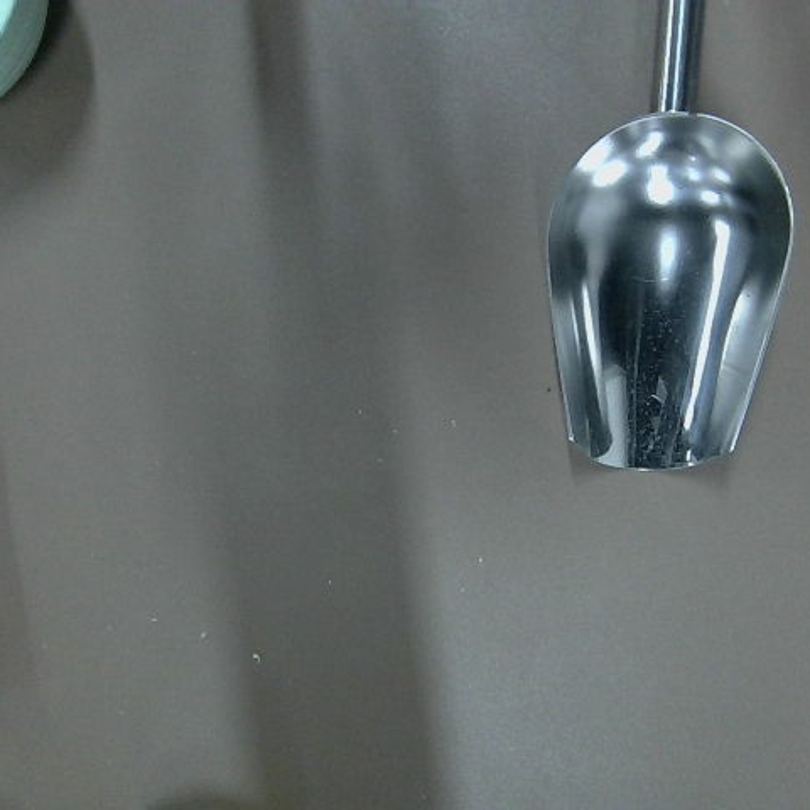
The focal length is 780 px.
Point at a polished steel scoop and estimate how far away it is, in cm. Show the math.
Location: (672, 313)
Edge pixels: (547, 235), (790, 235)
Span in the image = 790 − 547 = 243 px
Real span ≈ 9.5 cm
Distance = focal length × real span / span in the image = 780 × 9.5 / 243 = 30.5 cm
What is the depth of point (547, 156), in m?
0.351
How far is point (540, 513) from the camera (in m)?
0.351
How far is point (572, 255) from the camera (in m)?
0.319
